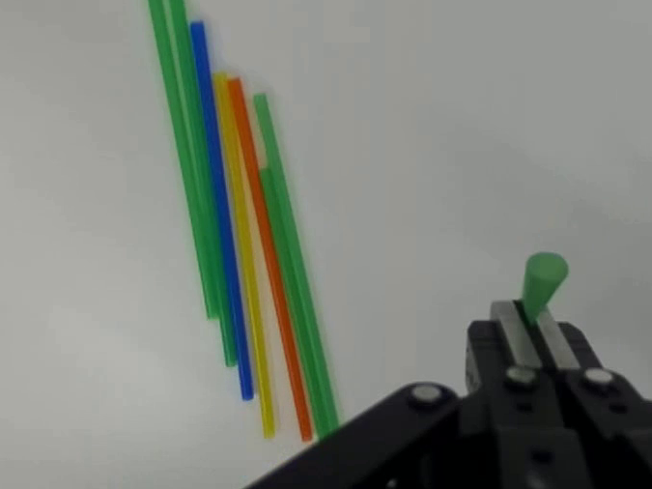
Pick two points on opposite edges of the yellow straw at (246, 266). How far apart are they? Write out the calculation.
Actual size ~ 24.8 cm
Endpoints: (220, 72), (270, 437)
Size in pixels = sqrt((270 - 220)**2 + (437 - 72)**2) = 368 px
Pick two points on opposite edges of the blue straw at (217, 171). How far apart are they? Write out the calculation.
Actual size ~ 24.8 cm
Endpoints: (196, 21), (249, 399)
Size in pixels = sqrt((249 - 196)**2 + (399 - 21)**2) = 382 px
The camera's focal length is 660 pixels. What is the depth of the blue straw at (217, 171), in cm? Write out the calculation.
Distance from the camera = focal length * actual size / size in pixels = 660 * 24.8 / 382 = 42.8 cm
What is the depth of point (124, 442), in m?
0.483
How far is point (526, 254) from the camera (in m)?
0.415
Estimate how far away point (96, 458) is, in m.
0.490
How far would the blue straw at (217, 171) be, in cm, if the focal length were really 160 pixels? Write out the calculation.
Distance from the camera = focal length * actual size / size in pixels = 160 * 24.8 / 382 = 10.4 cm
